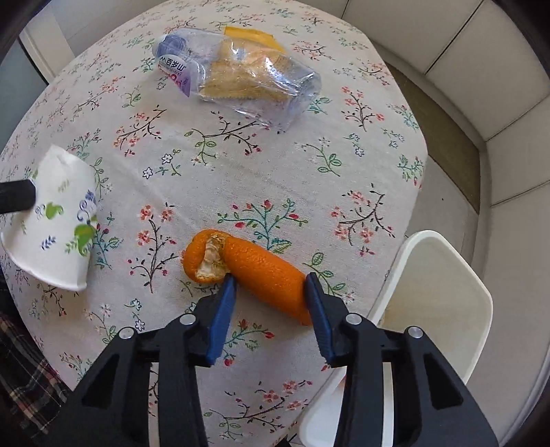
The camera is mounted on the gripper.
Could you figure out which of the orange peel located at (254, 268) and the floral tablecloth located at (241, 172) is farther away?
The floral tablecloth
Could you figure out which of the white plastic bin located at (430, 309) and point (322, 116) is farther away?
The white plastic bin located at (430, 309)
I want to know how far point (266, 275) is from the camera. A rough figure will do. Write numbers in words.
Eleven centimetres
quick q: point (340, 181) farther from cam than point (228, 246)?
Yes
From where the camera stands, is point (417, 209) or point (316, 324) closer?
Point (316, 324)
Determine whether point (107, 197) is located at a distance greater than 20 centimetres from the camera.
No
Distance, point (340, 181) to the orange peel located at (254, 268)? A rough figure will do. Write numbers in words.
Nine centimetres
